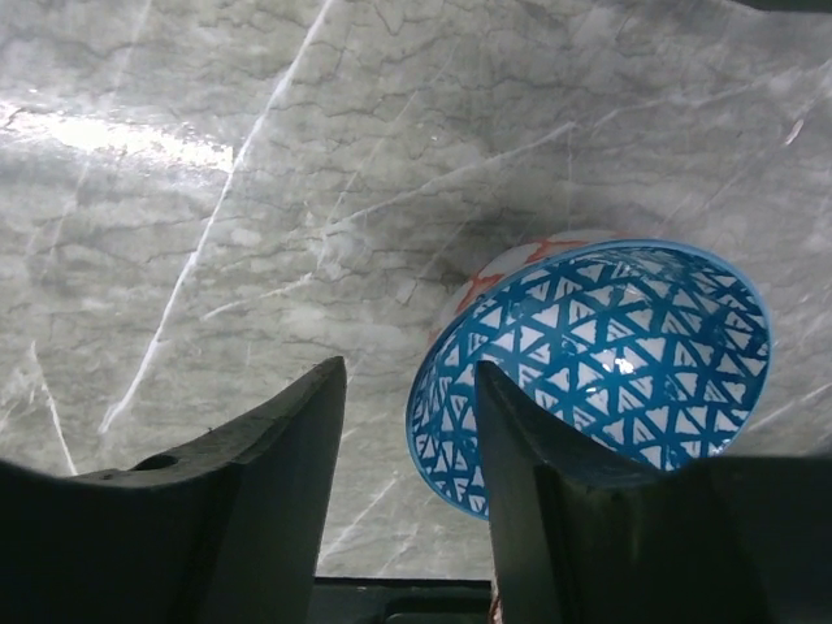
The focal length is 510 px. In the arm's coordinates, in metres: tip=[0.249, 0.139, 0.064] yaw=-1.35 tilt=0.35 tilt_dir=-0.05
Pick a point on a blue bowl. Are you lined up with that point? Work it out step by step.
Blue bowl: at (597, 364)
Where the gripper would land: (407, 372)
Error right in the image ~ 0.079 m
Error up in the image ~ -0.034 m
Image right, in the arm's axes = (cos(yaw), sin(yaw)) = (cos(-1.35), sin(-1.35)) = (0.219, -0.976)
Image up, in the arm's axes = (-sin(yaw), cos(yaw)) = (0.976, 0.219)
Move = error right * image right + error up * image up = 0.079 * (0.219, -0.976) + (-0.034) * (0.976, 0.219) = (-0.016, -0.085) m
New position = tip + move = (0.249, 0.139) + (-0.016, -0.085) = (0.233, 0.054) m
Length of the move = sqrt((-0.016)**2 + (-0.085)**2) = 0.086 m
Lined up (within 0.02 m)? 0.086 >= 0.02, so no
